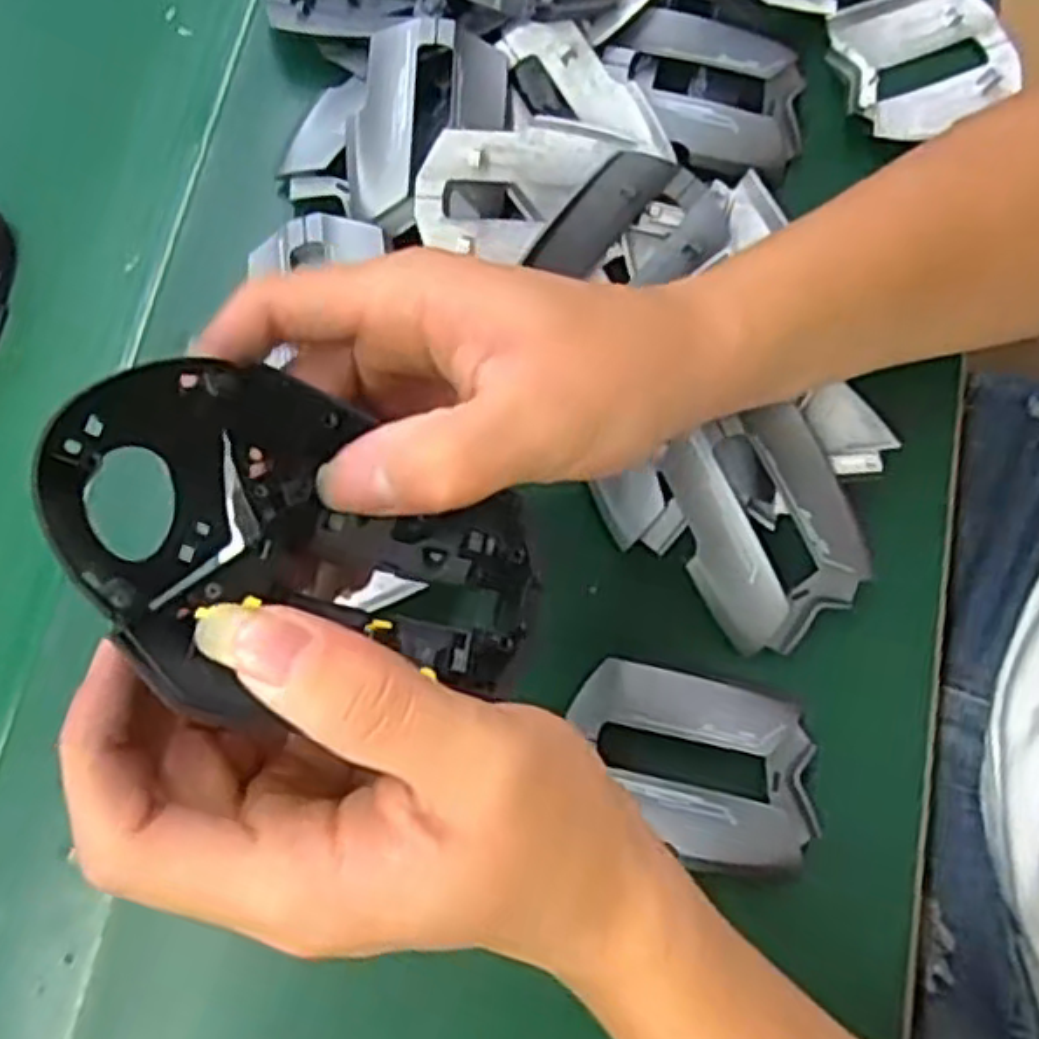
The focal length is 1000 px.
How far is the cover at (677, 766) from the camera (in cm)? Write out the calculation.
Endpoints: (568, 720), (801, 720)
True size ≈ 7.6 cm
Size in the image = 801 − 568 = 233 px
Distance from the camera = focal length × true size ÷ size in the image = 1000 × 7.6 ÷ 233 = 32.6 cm
